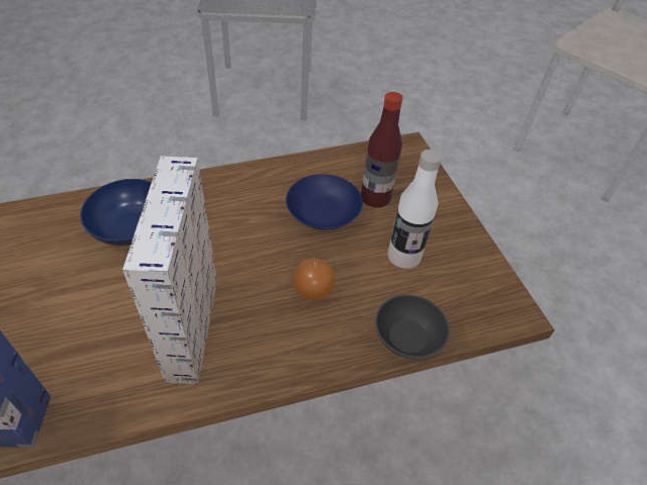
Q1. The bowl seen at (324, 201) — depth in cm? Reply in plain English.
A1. The bowl seen at (324, 201) sits about 104.5 centimeters away.

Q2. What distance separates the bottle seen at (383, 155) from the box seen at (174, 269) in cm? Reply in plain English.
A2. Straight line: 47.8 centimeters.

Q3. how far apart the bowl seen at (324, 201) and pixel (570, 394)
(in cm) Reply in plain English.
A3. About 97.7 centimeters, straight-line.

